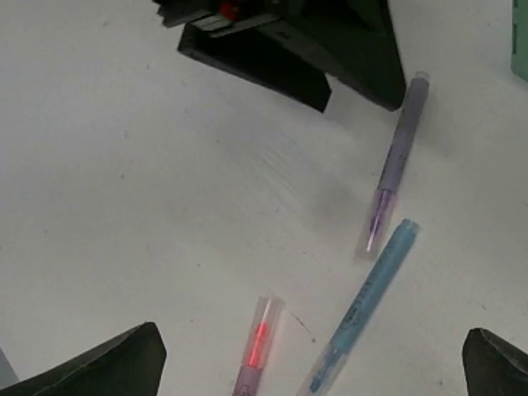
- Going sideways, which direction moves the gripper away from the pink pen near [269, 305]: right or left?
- Right
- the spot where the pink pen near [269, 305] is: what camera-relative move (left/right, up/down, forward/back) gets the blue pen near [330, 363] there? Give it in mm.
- Left 35 mm / up 30 mm / forward 21 mm
